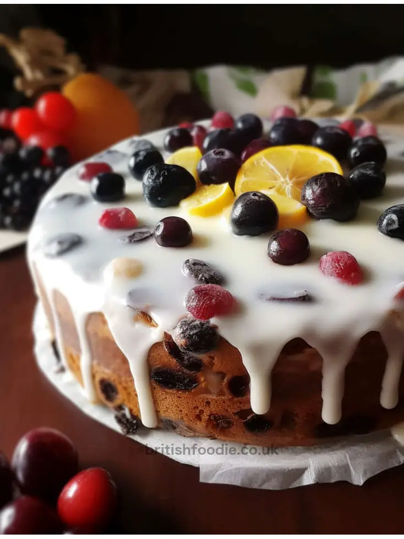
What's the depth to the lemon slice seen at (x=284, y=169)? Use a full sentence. The estimated depth of the lemon slice seen at (x=284, y=169) from the camera is 351 mm.
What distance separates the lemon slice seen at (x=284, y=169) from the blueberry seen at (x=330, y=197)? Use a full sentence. A straight line from the lemon slice seen at (x=284, y=169) to the blueberry seen at (x=330, y=197) would be 33 mm long.
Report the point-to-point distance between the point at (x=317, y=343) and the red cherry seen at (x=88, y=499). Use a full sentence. distance from the point at (x=317, y=343) to the red cherry seen at (x=88, y=499) is roughly 97 mm
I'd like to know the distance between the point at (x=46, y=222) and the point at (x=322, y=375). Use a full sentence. The point at (x=46, y=222) and the point at (x=322, y=375) sit about 137 mm from each other.
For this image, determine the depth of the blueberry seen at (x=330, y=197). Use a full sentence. The blueberry seen at (x=330, y=197) lies at roughly 326 mm from the camera.
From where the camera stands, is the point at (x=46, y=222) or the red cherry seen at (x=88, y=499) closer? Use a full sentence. In this photo, of the point at (x=46, y=222) and the red cherry seen at (x=88, y=499), the one closer to the camera is the red cherry seen at (x=88, y=499).
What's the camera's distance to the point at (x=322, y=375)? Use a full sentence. The depth of the point at (x=322, y=375) is 300 mm.
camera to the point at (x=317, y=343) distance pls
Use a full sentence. The estimated depth of the point at (x=317, y=343) from the camera is 292 mm.
